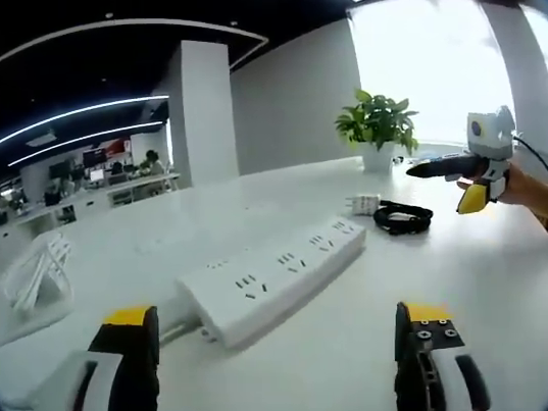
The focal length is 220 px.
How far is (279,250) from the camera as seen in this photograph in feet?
0.678

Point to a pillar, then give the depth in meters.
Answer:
(204, 109), 2.559 meters

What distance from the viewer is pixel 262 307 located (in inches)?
5.80

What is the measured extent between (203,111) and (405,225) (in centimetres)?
284.4

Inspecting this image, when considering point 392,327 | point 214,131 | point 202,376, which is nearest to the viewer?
point 202,376

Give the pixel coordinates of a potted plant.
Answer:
(377, 124)

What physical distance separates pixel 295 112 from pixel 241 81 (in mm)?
1287

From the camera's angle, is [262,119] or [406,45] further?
[262,119]

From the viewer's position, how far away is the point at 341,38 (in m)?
1.923

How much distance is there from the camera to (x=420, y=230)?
270 millimetres

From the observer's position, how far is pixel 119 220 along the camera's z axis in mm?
462

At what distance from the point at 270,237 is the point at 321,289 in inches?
5.41

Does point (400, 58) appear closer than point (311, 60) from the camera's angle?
Yes

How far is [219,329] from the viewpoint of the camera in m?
0.125

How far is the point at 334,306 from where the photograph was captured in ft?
0.540

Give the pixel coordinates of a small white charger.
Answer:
(364, 203)

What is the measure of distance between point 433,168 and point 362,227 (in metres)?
0.164

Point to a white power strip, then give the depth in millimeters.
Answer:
[278,272], 178 millimeters

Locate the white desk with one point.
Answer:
[507, 288]

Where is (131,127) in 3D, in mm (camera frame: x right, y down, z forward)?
(-3275, -1784, 3926)

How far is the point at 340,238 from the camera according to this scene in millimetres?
231

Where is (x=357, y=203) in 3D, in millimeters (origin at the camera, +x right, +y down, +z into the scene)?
(149, -4, 364)
